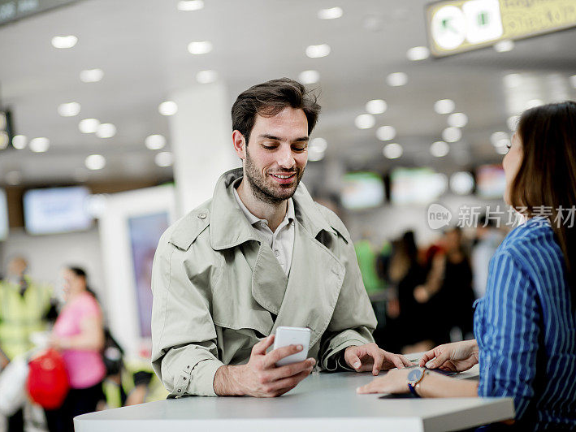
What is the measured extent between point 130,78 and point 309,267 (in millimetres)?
5913

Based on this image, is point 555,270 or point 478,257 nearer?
point 555,270

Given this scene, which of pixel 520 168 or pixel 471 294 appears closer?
pixel 520 168

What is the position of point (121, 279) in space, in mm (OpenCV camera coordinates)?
(-1497, 573, 6912)

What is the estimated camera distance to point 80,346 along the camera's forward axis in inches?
221

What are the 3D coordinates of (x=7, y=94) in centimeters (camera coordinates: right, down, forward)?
(-284, -123, 779)

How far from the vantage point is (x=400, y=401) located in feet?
4.89

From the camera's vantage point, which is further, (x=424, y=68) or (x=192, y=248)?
(x=424, y=68)

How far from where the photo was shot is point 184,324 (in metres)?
1.94

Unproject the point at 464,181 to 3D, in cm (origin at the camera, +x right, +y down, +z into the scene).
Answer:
(416, -81, 1819)

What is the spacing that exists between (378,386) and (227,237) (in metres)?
0.62

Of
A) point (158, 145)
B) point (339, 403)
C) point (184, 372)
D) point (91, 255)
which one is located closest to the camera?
point (339, 403)

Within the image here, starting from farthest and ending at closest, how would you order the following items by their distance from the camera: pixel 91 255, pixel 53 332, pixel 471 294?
pixel 91 255 → pixel 471 294 → pixel 53 332

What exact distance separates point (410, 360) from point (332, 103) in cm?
803

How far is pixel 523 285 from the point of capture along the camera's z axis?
5.11 ft

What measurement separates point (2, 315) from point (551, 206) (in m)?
6.62

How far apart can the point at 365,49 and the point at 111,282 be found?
3224mm

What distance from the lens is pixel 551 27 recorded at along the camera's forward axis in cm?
376

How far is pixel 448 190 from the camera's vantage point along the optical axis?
18057 millimetres

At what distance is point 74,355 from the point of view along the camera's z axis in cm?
561

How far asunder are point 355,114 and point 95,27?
5681mm

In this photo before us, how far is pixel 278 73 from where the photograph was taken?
8124 millimetres

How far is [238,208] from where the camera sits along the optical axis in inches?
84.3
